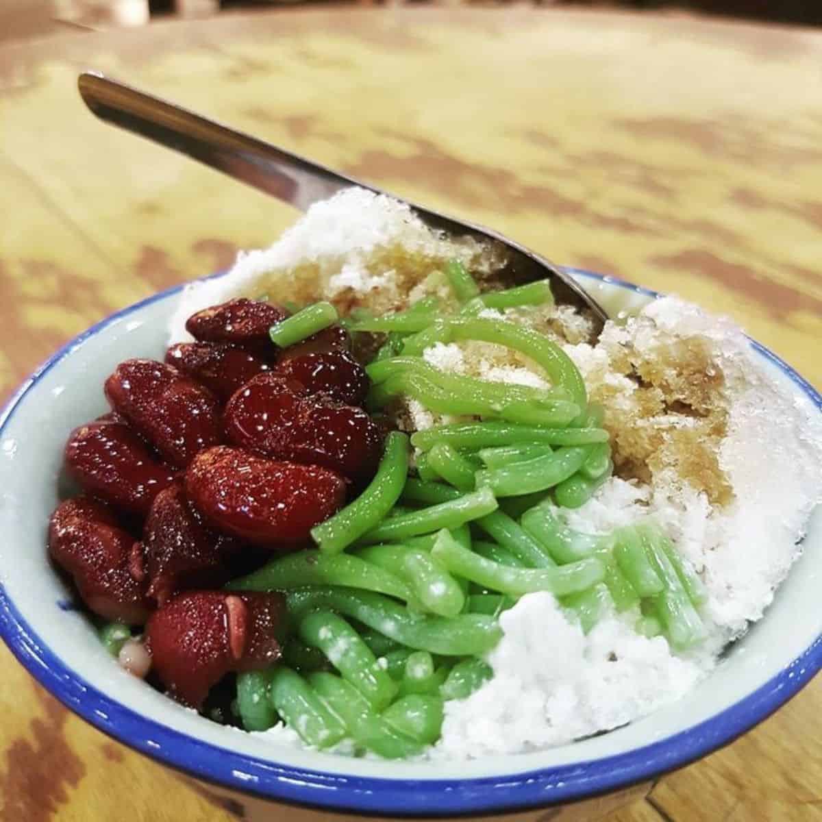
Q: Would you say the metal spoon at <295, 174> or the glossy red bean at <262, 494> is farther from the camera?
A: That's the metal spoon.
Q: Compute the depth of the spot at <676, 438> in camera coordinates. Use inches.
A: 8.7 in or so.
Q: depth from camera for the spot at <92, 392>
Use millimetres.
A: 243 mm from the camera.
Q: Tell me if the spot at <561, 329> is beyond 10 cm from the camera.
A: Yes.
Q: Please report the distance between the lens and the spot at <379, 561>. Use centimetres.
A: Somewhere near 20.7 cm.
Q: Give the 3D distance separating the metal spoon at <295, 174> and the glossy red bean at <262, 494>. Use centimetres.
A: Looks like 9.4 cm.
